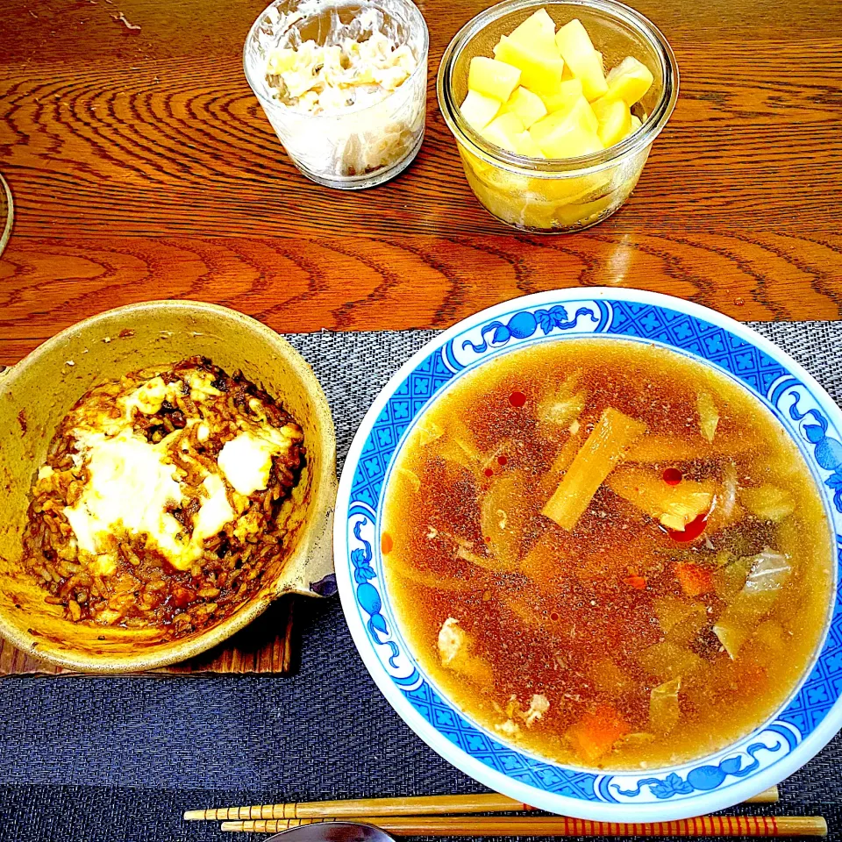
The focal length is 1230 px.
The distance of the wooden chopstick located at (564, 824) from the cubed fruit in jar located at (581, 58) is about 295 millimeters.
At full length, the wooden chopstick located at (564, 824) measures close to 220 millimeters.
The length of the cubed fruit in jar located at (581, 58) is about 32 millimeters.
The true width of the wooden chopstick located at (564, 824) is 7 millimeters.
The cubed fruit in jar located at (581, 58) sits 488 millimeters from the camera.
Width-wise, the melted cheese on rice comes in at 69 millimeters.
